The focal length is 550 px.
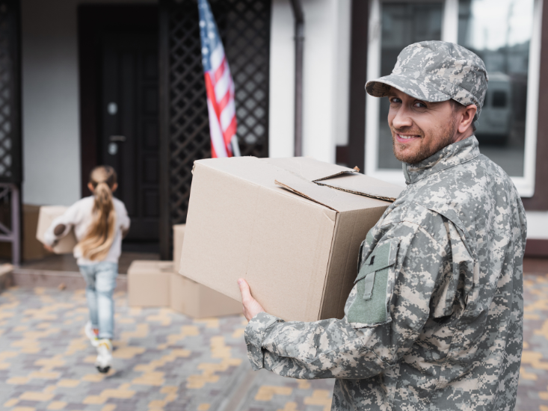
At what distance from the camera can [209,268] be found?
1553 mm

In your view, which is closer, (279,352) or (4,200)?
(279,352)

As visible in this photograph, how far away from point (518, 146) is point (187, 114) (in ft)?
12.3

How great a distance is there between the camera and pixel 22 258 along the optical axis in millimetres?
5958

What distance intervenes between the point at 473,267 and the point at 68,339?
12.0 ft

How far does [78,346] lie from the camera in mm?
4007

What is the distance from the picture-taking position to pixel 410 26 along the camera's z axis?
20.6 feet

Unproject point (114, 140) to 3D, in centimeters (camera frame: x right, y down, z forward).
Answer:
(-195, -79, 678)

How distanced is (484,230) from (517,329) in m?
0.36

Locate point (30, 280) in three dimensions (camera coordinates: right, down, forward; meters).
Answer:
(-2.42, 0.74, 5.51)

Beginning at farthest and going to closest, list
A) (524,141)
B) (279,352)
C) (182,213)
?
(524,141) → (182,213) → (279,352)

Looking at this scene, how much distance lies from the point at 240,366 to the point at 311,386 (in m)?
0.53

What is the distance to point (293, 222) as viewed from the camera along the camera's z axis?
1377 mm

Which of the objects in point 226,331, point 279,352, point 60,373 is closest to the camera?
point 279,352

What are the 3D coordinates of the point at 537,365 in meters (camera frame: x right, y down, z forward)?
(1.80, 1.09, 3.76)

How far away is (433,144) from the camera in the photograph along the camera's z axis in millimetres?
1283

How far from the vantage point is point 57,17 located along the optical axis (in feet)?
21.8

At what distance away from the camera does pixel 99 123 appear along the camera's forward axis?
6763 millimetres

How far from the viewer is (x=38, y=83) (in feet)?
22.3

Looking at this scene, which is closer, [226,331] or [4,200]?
[226,331]

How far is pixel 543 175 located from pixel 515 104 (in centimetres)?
86

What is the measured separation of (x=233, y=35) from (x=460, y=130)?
4390mm

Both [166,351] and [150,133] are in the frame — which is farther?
[150,133]
